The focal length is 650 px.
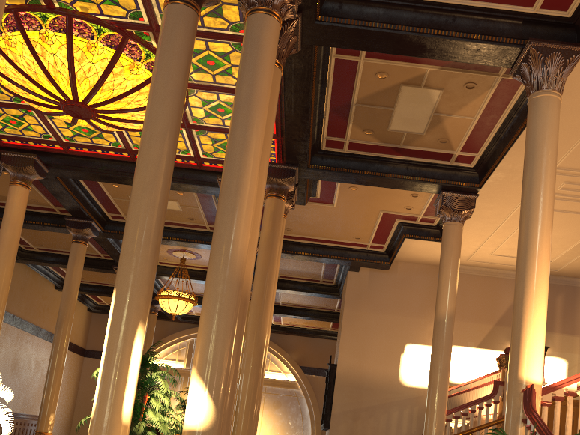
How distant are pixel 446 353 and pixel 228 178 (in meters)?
6.12

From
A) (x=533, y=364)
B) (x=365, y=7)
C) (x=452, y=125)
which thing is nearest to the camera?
(x=533, y=364)

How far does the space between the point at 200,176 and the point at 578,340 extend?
1050 cm

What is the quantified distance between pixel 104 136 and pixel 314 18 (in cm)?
557

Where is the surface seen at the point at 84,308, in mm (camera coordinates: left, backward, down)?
(8466, -27102, 3753)

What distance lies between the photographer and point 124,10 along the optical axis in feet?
28.4

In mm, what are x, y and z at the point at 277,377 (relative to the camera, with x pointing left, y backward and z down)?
(442, -26995, 6743)

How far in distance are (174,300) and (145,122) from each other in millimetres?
11671

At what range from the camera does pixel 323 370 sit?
27.2m

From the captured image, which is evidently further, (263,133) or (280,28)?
(280,28)

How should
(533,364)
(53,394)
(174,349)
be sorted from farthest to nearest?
1. (174,349)
2. (53,394)
3. (533,364)

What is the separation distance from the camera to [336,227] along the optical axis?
15.0 meters

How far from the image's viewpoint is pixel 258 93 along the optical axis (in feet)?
21.7

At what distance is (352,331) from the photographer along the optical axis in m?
16.6

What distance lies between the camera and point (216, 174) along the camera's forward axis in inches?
505

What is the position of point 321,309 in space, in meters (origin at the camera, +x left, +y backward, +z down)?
(-1.17, -23.29, 3.29)

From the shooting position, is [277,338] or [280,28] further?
[277,338]

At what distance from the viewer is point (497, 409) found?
36.3 feet

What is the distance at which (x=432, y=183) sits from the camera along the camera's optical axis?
11429 millimetres

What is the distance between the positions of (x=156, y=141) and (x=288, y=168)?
5138 mm

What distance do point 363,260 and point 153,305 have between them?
995cm

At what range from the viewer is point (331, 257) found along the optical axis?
16.3 m

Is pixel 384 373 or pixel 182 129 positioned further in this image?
pixel 384 373
